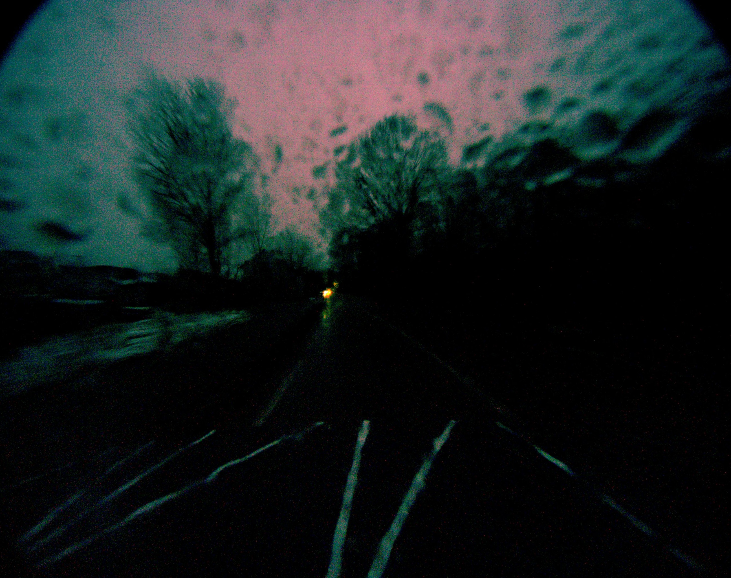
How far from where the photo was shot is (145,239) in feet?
63.3

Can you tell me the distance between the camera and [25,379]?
4659 mm

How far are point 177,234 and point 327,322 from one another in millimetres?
14262

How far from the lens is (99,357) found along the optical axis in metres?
6.26

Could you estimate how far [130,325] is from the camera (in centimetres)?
1019

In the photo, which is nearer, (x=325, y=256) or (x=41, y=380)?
(x=41, y=380)

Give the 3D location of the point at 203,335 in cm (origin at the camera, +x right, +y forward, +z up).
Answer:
(-569, 895, -153)

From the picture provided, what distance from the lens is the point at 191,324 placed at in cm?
1161

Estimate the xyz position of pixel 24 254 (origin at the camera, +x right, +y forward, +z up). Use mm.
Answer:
(-42895, 32162, 4688)

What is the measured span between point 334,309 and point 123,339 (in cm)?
1419

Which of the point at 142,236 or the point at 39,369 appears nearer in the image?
the point at 39,369

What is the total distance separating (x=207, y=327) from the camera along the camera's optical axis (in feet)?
38.6

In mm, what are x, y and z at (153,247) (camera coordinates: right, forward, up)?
(-13475, 16198, 2765)

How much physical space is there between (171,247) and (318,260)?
90.5 feet

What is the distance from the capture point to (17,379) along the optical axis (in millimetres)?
4597

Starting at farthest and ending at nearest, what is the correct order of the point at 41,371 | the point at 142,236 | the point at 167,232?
the point at 142,236 > the point at 167,232 > the point at 41,371

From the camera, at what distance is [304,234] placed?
1704 inches

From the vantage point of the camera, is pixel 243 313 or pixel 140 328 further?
pixel 243 313

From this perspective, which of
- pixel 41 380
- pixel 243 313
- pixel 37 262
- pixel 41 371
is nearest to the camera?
pixel 41 380

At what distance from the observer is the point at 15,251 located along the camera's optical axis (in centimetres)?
3212

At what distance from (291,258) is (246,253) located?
7.28 metres

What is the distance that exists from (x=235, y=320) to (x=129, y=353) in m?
7.91

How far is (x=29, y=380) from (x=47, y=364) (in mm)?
1251
